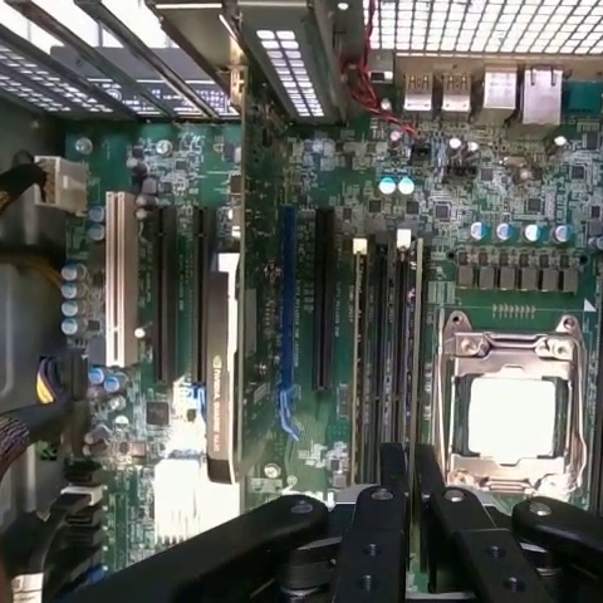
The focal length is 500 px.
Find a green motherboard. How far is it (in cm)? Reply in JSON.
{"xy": [509, 229], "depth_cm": 24.0}
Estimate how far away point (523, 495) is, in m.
0.252
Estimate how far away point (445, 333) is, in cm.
25.0
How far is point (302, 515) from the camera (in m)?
0.098
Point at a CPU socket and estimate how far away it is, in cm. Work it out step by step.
Location: (509, 434)
Edge pixels: (507, 492), (513, 333)
Apparent span = sqrt((513 - 507)^2 + (492 - 333)^2) = 159 px
Real span: about 8.2 cm
Distance = focal length * real span / apparent span = 500 * 8.2 / 159 = 25.8 cm
